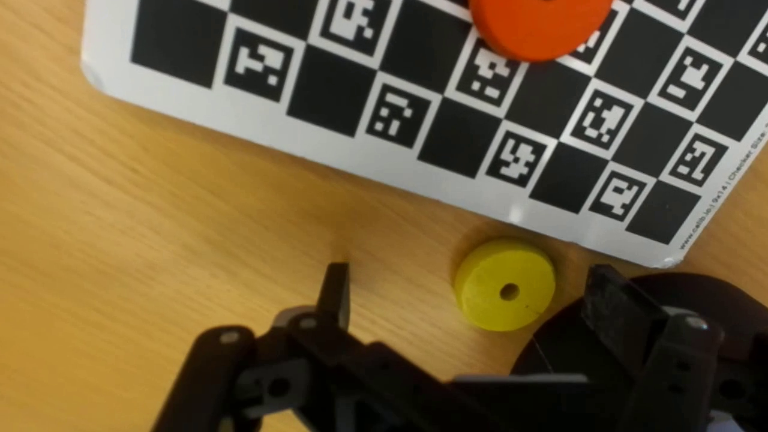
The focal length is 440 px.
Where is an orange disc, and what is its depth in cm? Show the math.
Pixel: (534, 30)
Opposite edges: (479, 30), (594, 30)
Span in pixels = 594 - 479 = 115 px
True span ~ 3.0 cm
Depth = focal length * true span / span in pixels = 440 * 3.0 / 115 = 11.5 cm
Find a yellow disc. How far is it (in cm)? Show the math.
Pixel: (505, 275)
Opposite edges: (459, 266), (547, 304)
Span in pixels = sqrt((547 - 459)**2 + (304 - 266)**2) = 96 px
True span ~ 3.6 cm
Depth = focal length * true span / span in pixels = 440 * 3.6 / 96 = 16.5 cm
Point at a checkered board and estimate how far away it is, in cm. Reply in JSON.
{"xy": [593, 146], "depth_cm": 13.7}
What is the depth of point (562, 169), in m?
0.139
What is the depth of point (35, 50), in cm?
12.7
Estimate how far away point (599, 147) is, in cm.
13.8
